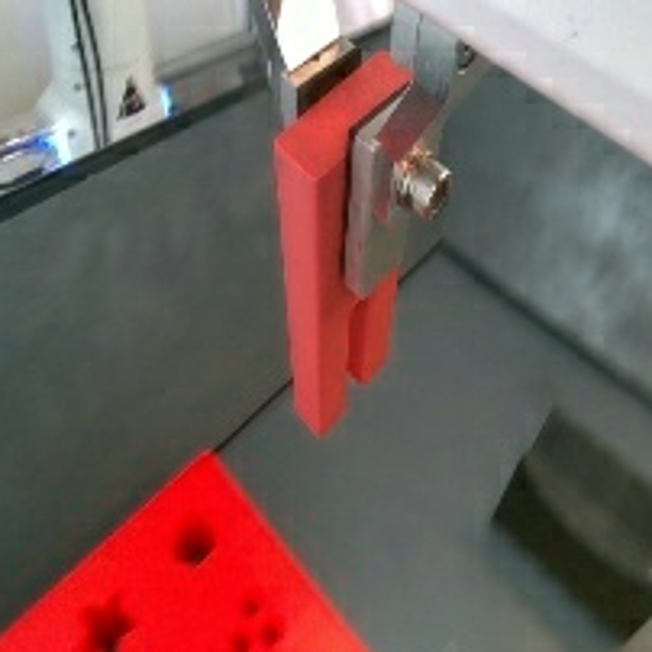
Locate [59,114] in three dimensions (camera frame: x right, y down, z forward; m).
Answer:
(-0.317, -0.189, 0.591)

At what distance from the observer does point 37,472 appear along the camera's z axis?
1.216 ft

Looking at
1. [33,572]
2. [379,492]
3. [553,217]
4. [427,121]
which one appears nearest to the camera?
[427,121]

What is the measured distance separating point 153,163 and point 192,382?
14.9 centimetres

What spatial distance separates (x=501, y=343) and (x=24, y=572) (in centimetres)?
49.6

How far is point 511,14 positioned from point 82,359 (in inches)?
15.47

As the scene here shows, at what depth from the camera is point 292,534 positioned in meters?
0.43

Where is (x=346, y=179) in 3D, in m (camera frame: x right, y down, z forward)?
(0.005, -0.026, 0.119)

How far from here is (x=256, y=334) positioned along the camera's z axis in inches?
19.44

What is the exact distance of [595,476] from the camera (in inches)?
18.46

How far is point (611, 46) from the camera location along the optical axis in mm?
67

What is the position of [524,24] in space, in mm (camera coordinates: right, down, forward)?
(28, -32, 73)

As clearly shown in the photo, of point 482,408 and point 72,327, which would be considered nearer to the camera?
point 72,327

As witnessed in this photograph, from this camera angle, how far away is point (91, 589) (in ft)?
1.10

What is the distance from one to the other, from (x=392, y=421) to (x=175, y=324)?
0.22 metres

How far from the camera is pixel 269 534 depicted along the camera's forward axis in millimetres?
373

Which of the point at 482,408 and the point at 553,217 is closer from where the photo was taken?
the point at 482,408

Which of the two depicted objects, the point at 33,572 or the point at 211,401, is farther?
the point at 211,401

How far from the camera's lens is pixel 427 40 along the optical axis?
0.326 feet

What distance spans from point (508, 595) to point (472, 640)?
4.6 cm

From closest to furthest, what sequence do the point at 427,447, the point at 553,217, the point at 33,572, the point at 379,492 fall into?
1. the point at 33,572
2. the point at 379,492
3. the point at 427,447
4. the point at 553,217

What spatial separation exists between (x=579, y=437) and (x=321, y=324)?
0.42 m

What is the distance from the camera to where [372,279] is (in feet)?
0.44
